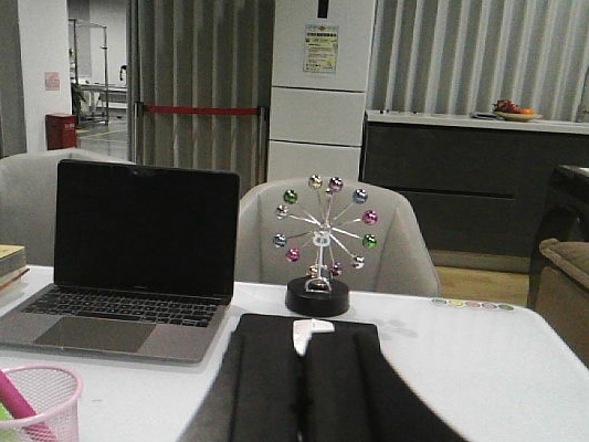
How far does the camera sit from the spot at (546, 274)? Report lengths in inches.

Close to 66.6 inches.

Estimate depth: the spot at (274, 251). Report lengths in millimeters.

Estimated at 1132 millimeters.

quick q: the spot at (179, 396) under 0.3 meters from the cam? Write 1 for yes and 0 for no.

0

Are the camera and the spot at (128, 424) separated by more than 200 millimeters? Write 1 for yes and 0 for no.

1

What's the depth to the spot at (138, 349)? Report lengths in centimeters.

Approximately 70.2 centimeters.

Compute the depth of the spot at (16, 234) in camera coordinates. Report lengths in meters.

It's roughly 1.254 meters from the lens.

